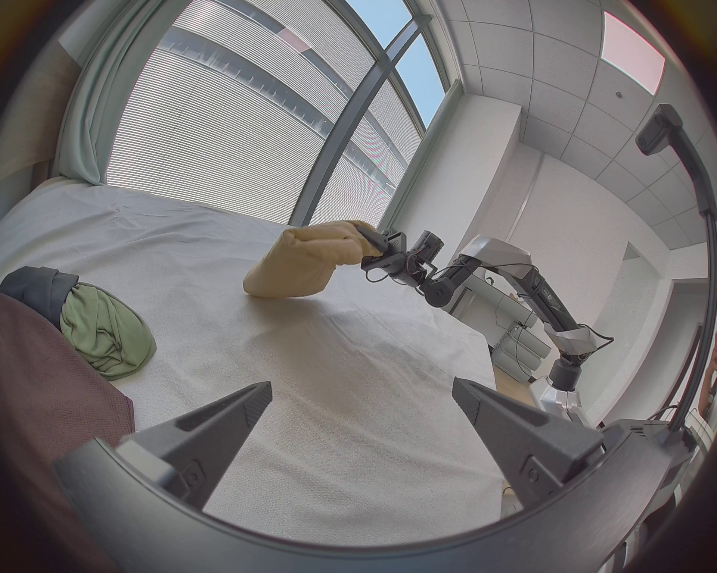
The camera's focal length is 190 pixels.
Q1. The spot at pixel 437,446 — depth?
A) 9.2 inches B) 30.1 inches C) 54.4 inches D) 16.6 inches
A1. A

Q2. The spot at pixel 454,194 — depth?
A) 72.9 inches B) 699.8 inches C) 154.9 inches D) 329.3 inches
A2. A

Q3. The spot at pixel 316,424 — depth?
A) 8.0 inches B) 4.0 inches
A3. A

Q4. The spot at pixel 419,207 — depth?
A) 40.0 inches B) 79.9 inches
A4. B

